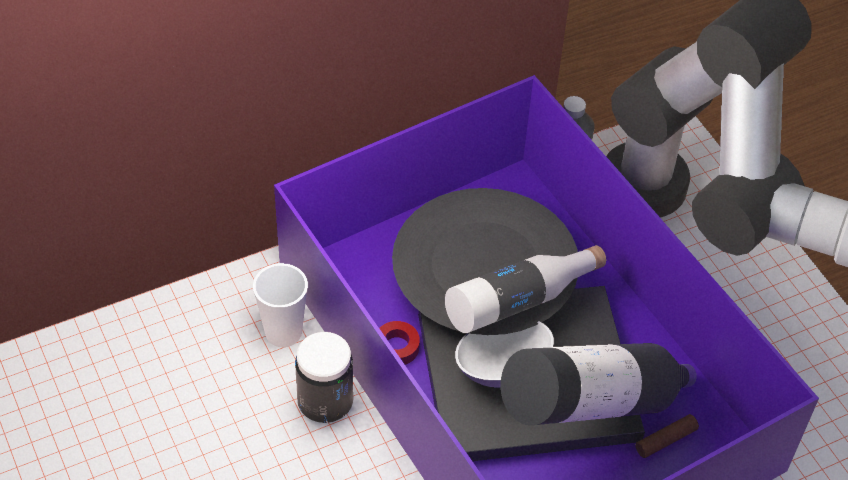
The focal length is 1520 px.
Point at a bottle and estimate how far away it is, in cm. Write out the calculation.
Location: (591, 382)
Edges: (595, 345), (602, 418)
Span in pixels = sqrt((602 - 595)**2 + (418 - 345)**2) = 73 px
Physical span ~ 8.6 cm
Depth = focal length * physical span / span in pixels = 1520 * 8.6 / 73 = 179.1 cm
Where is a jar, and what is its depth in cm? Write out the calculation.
Location: (324, 377)
Edges: (296, 377), (352, 377)
Span in pixels = 352 - 296 = 56 px
Physical span ~ 6.8 cm
Depth = focal length * physical span / span in pixels = 1520 * 6.8 / 56 = 184.6 cm
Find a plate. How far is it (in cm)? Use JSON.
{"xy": [476, 248], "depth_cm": 203.8}
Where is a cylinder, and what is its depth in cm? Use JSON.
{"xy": [667, 436], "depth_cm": 190.6}
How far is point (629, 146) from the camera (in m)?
2.106
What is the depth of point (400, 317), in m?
2.031
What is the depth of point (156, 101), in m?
2.301
